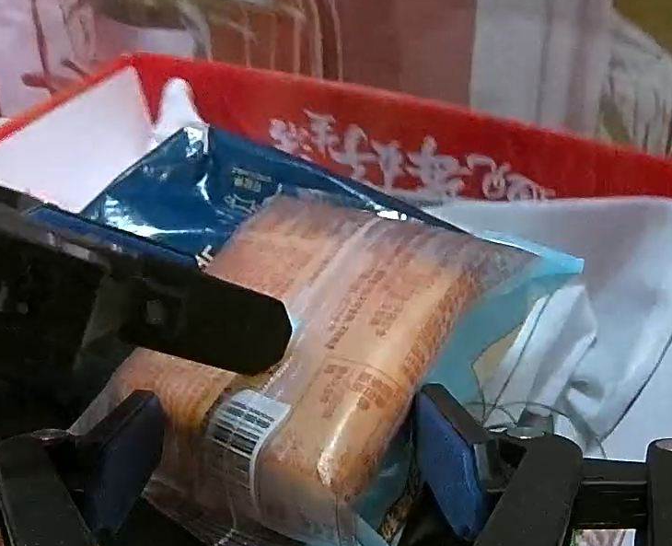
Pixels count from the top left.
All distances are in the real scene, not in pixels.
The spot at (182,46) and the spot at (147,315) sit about 547 mm from each other.
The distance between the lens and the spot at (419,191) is 292 mm.
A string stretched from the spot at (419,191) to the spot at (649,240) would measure 100 mm.
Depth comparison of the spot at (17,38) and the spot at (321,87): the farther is the spot at (17,38).
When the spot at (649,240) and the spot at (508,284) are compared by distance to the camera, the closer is the spot at (508,284).
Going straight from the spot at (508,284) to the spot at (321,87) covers 170 mm.
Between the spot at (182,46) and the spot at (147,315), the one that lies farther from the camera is the spot at (182,46).
